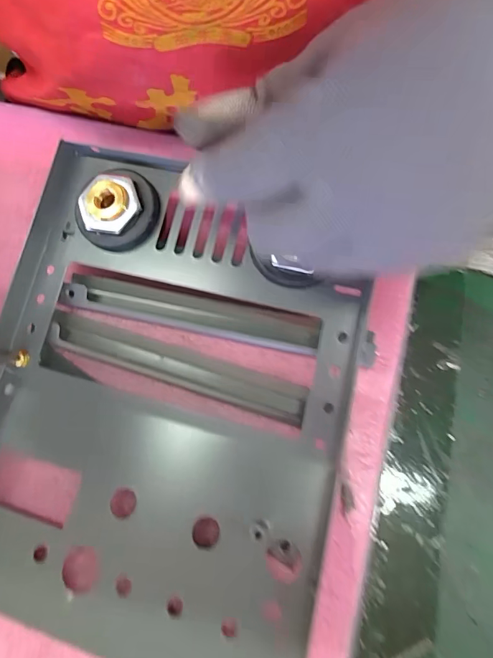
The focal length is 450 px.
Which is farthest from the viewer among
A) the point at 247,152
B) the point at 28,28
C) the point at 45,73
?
the point at 45,73

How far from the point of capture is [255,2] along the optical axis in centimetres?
15.4

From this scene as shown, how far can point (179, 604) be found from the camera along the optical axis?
6.78 inches

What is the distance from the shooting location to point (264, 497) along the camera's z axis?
0.180 m

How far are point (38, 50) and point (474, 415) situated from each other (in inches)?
9.66

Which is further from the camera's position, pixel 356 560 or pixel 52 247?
pixel 52 247

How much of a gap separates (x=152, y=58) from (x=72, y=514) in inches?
7.45

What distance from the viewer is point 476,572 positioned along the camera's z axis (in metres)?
0.185

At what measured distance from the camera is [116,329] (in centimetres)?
21.4

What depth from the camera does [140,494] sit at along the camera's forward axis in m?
0.184

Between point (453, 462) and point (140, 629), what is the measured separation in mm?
135

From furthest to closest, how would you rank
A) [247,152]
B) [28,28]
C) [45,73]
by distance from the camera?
[45,73]
[28,28]
[247,152]

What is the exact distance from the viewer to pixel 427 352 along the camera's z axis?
0.209 metres

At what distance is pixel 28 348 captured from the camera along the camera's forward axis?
201 mm

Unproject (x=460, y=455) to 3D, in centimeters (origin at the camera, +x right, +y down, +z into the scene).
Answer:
(8.7, 5.0, 19.7)

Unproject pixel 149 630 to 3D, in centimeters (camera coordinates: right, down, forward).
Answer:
(-3.5, 10.3, 17.1)

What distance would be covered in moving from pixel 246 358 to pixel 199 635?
0.332 ft

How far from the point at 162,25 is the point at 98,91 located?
2.10 inches

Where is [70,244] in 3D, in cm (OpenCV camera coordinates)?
(-8.4, -4.1, 20.5)

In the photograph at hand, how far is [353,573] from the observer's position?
0.595 ft

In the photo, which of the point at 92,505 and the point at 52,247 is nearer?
the point at 92,505

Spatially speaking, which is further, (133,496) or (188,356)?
(188,356)

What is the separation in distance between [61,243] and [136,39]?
0.316 ft
